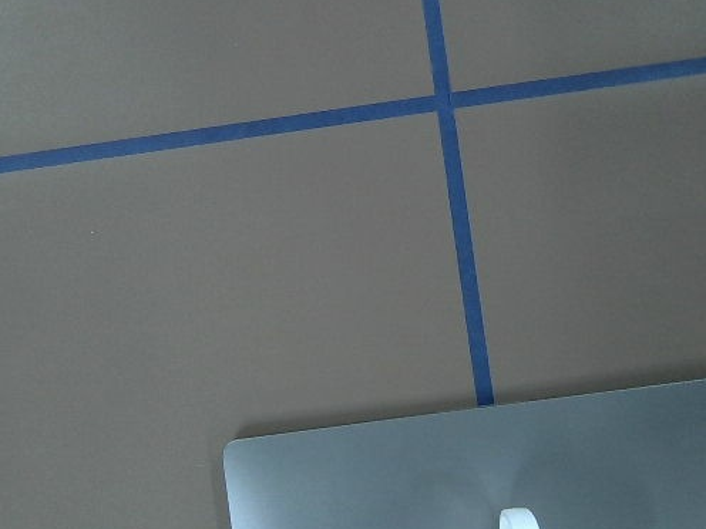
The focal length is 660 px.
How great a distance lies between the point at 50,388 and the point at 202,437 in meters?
0.098

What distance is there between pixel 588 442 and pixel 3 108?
0.405 m

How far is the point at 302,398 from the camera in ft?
1.285

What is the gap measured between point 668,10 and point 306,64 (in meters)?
0.216

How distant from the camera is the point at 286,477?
15.01 inches

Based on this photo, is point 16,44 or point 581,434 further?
point 16,44

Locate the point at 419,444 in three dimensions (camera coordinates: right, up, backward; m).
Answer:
(0.038, -0.105, -0.381)

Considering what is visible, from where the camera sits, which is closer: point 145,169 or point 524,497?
point 524,497

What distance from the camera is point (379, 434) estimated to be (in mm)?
382

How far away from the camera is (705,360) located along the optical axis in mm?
388

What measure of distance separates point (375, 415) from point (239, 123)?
0.639 feet

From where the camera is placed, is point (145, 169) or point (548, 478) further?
point (145, 169)

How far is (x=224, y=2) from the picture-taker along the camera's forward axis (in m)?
0.408

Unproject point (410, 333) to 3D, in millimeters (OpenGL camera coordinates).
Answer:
(34, -41, -393)

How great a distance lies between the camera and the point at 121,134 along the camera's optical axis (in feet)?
1.326

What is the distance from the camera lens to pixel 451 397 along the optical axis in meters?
0.390

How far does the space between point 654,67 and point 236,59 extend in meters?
0.248

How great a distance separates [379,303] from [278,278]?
0.063m

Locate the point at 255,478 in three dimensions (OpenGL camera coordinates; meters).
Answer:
(-0.057, -0.126, -0.381)

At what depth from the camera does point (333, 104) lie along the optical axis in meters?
0.403

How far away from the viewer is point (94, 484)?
15.34 inches
